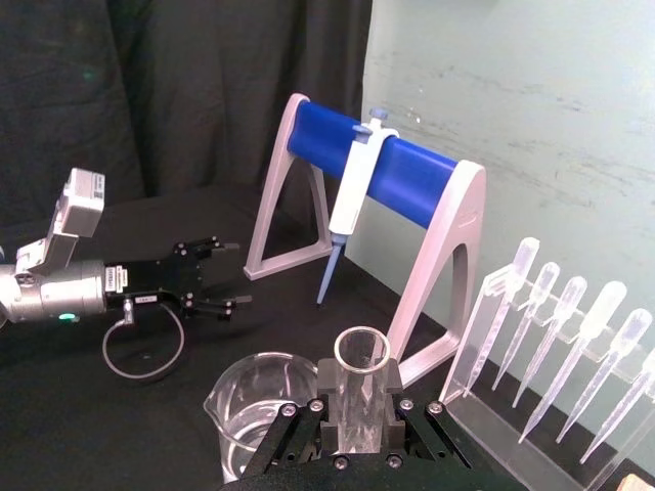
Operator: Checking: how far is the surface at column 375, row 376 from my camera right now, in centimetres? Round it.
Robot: ~13 centimetres
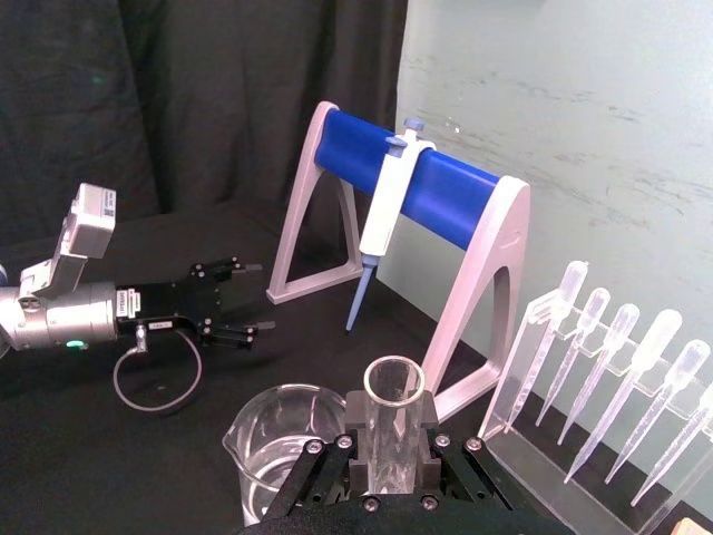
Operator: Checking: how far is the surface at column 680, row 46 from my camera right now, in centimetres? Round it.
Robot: ~56 centimetres
